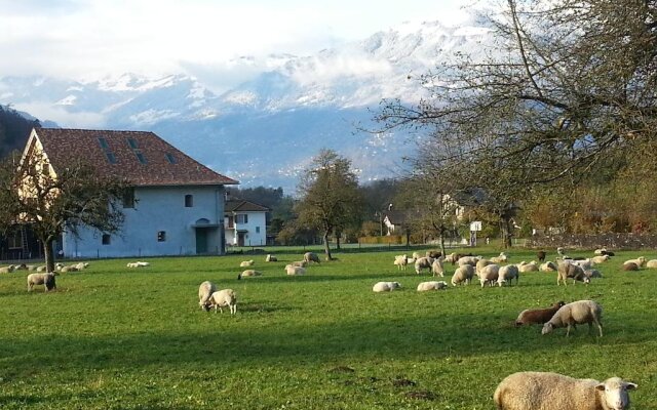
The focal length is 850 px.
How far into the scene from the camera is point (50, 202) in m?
39.4

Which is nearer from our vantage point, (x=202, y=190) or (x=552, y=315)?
(x=552, y=315)

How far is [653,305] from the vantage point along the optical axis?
67.7 ft

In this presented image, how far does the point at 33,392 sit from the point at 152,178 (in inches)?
2523

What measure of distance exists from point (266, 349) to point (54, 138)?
6411 centimetres

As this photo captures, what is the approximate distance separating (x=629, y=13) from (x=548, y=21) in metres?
1.11

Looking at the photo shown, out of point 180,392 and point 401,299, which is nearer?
point 180,392

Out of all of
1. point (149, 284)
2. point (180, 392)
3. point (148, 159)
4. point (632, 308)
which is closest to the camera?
point (180, 392)

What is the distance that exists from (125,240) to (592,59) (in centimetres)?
6690

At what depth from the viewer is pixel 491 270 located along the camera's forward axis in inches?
1123

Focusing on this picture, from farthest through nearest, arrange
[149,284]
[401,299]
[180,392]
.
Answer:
[149,284], [401,299], [180,392]

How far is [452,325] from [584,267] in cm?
1450

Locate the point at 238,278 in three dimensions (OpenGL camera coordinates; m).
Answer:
(-3.93, -3.21, -37.22)

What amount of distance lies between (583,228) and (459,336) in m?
56.4

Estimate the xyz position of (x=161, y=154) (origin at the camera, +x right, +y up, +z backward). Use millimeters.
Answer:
(-15486, 4717, -79000)

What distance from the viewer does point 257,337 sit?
60.0ft

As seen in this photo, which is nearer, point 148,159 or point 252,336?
point 252,336

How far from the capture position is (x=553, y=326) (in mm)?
17203

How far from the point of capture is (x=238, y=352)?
53.7ft

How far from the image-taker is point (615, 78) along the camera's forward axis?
9.41 m

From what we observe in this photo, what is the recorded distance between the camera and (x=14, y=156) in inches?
1671

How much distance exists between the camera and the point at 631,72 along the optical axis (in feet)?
31.4

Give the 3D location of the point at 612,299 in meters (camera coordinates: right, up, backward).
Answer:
(7.53, -2.52, -22.58)
